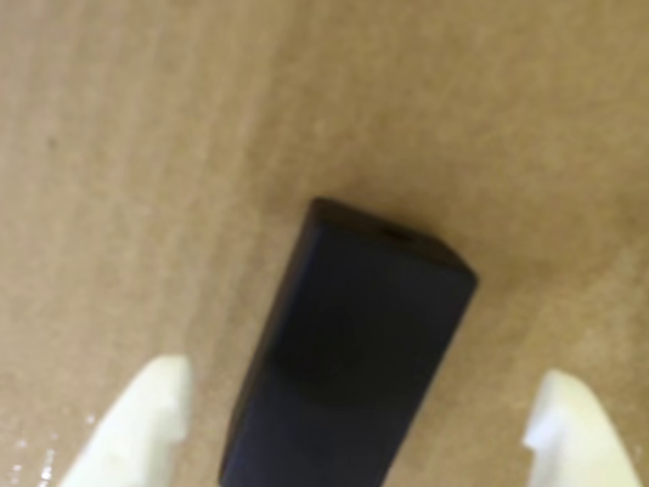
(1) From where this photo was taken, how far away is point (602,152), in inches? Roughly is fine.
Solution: About 5 inches.
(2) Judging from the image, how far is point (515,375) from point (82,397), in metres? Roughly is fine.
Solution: About 0.06 metres, straight-line.
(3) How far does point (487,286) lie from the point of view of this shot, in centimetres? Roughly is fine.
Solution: Roughly 14 centimetres.
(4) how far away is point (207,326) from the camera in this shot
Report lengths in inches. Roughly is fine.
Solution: I'd estimate 5 inches.
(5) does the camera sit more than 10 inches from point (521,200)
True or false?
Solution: False
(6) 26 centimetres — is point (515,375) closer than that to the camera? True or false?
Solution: True
